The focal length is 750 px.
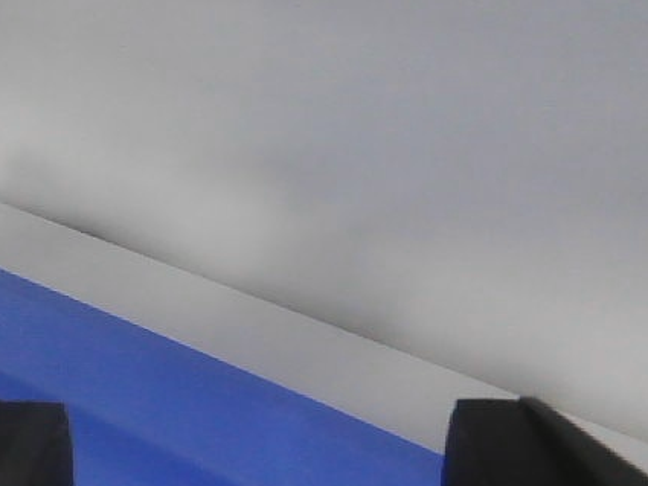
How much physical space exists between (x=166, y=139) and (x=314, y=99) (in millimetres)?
93

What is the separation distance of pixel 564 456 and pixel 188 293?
1.101ft

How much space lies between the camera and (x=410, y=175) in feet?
1.267

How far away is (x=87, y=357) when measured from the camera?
0.948ft

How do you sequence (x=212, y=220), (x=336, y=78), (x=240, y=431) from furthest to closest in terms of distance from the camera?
(x=212, y=220) > (x=336, y=78) > (x=240, y=431)

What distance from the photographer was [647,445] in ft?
1.228

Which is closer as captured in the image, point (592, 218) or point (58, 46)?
point (592, 218)

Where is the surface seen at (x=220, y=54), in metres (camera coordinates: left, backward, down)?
(0.056, -0.404, -0.102)

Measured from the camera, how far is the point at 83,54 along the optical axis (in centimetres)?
43.2

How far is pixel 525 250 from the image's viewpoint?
0.377 meters

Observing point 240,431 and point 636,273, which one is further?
point 636,273

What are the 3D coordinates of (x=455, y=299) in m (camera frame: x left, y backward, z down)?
(-0.067, -0.395, 0.029)

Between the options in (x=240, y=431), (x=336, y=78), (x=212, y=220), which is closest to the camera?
(x=240, y=431)

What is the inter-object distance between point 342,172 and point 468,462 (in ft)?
1.002

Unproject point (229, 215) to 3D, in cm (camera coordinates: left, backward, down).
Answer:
(5.4, -42.7, -1.6)

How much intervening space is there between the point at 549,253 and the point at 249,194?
0.524ft

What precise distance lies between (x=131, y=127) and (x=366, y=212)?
148 mm

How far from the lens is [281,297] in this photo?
1.410 ft

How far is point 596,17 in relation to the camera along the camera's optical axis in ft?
1.118

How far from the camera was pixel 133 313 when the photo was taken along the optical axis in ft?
1.240

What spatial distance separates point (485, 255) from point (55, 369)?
212 mm

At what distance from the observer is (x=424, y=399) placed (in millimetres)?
363

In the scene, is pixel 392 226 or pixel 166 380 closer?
pixel 166 380
